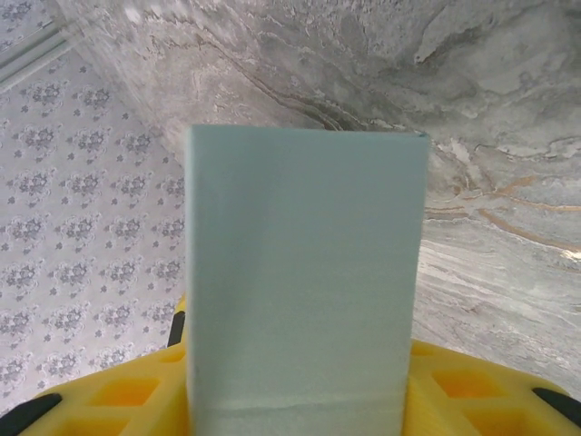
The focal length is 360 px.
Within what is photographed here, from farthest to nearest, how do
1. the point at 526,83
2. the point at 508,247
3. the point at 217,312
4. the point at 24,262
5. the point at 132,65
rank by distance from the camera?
the point at 24,262, the point at 132,65, the point at 508,247, the point at 526,83, the point at 217,312

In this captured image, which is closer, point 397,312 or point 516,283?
point 397,312

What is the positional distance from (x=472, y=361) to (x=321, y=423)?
1.34 inches

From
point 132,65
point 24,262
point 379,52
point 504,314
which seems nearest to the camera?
point 379,52

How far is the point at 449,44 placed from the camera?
9.2 centimetres

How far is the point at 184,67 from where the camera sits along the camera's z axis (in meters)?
0.261

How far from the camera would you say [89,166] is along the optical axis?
2.257 feet

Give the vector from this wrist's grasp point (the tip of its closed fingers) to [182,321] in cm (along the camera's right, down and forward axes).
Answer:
(-5.7, 1.7, 8.8)

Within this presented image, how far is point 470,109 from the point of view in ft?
0.332

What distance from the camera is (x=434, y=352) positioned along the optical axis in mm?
78

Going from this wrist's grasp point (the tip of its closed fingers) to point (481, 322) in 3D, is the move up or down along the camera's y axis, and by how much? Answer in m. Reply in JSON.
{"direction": "down", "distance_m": 0.022}

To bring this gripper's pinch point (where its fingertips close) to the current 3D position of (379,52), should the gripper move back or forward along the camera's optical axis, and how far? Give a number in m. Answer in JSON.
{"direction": "forward", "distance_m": 0.018}

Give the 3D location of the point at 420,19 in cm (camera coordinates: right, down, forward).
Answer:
(3.4, -5.3, 9.3)

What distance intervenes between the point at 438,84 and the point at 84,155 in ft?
2.423

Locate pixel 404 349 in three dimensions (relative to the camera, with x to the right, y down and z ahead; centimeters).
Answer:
(2.1, 2.4, 6.5)

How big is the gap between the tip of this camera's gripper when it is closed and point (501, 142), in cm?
8.3

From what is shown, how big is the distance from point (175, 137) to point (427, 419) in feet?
1.689

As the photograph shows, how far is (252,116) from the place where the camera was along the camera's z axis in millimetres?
232

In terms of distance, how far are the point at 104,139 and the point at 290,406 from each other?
756mm

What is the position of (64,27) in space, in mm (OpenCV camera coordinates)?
(-356, -298, 548)

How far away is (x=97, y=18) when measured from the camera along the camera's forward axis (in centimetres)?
35.2

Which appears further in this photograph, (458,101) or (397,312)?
(458,101)

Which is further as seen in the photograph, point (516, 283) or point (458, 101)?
point (516, 283)

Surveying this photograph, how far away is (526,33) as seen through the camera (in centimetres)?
7.6

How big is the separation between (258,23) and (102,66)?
0.515m

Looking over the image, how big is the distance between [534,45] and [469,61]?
0.016m

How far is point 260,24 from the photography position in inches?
5.86
